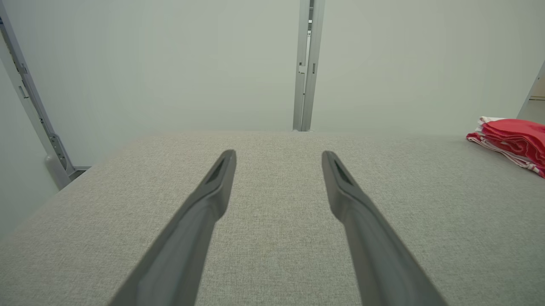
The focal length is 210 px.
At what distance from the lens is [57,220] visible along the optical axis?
26.9cm

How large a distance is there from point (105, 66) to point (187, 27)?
0.342m

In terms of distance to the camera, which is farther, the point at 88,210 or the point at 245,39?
the point at 245,39

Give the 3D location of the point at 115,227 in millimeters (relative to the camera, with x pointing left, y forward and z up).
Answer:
(199, 255, -104)

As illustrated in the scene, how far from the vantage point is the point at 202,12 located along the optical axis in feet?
2.200

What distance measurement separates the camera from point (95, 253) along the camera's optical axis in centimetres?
22.4

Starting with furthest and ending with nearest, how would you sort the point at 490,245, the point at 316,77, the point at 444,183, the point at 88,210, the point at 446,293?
1. the point at 316,77
2. the point at 444,183
3. the point at 88,210
4. the point at 490,245
5. the point at 446,293

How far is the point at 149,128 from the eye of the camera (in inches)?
33.35

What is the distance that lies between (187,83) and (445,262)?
0.835m

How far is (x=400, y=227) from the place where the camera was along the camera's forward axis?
0.257 metres

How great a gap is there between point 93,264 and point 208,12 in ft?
2.392

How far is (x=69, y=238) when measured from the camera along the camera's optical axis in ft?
0.789

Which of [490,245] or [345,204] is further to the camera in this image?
[490,245]

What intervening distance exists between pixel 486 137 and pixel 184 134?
71.1 centimetres

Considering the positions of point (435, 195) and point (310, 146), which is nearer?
point (435, 195)

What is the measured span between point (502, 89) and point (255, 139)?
106.9 cm

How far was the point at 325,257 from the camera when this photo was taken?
225 mm

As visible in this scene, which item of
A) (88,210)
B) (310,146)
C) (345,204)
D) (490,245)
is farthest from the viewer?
(310,146)

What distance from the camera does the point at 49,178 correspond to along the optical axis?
64.6 cm

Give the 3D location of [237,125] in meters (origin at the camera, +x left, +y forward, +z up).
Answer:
(0.142, 0.855, 0.086)

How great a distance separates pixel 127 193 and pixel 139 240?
104 mm

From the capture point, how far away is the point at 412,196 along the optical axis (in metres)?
0.304

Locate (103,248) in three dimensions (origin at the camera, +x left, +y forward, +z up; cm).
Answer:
(19.5, 23.0, -11.9)
